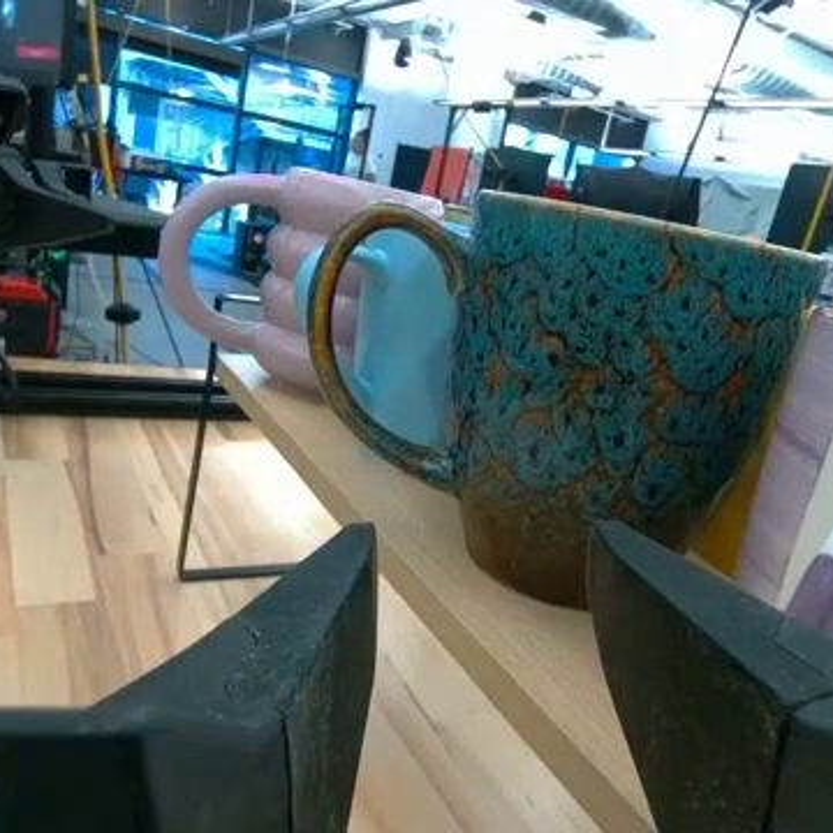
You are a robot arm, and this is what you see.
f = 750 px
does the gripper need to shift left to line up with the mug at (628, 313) No
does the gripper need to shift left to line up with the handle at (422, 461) Yes
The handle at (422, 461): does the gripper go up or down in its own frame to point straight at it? Down
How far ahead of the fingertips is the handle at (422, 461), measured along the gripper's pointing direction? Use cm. About 13.6cm
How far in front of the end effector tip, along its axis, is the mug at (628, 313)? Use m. About 0.093m
